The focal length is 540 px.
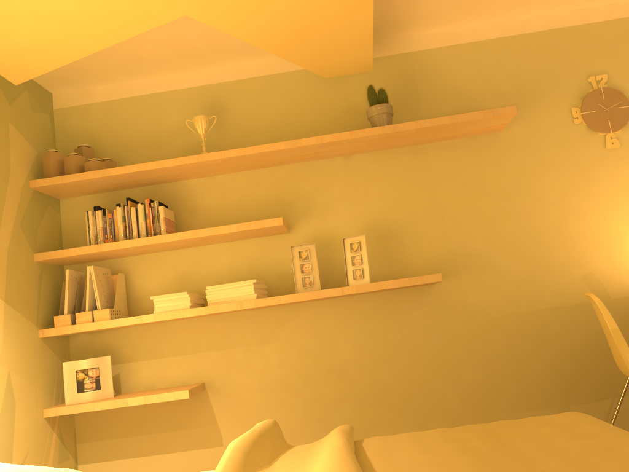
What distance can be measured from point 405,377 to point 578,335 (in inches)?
37.5

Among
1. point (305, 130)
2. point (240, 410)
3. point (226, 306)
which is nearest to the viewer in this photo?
point (226, 306)

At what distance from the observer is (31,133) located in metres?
3.02

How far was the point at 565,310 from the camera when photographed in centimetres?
294

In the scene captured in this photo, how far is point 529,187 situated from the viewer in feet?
10.0

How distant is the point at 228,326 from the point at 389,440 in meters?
1.51

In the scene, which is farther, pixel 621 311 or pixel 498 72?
pixel 498 72

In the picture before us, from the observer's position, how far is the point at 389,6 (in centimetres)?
288

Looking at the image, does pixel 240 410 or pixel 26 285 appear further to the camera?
pixel 240 410

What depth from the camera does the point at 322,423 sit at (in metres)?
2.94

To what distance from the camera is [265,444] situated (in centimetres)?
171

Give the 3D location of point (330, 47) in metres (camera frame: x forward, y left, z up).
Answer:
(2.72, -0.08, 0.94)

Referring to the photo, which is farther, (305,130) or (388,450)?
(305,130)

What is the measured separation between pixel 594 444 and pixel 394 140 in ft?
6.31

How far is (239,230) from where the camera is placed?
2819mm

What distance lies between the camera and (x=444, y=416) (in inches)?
114

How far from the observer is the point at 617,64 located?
3.11 m

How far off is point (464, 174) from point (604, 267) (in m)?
0.90

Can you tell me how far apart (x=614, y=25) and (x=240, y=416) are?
3.08 meters

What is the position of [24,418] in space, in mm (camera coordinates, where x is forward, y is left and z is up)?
(2596, 1380, -868)

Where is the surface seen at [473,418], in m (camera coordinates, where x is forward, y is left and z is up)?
(2.89, -0.84, -0.97)

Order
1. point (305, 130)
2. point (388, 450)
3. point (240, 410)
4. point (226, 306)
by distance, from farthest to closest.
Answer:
1. point (305, 130)
2. point (240, 410)
3. point (226, 306)
4. point (388, 450)

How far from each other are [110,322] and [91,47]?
1.34 metres
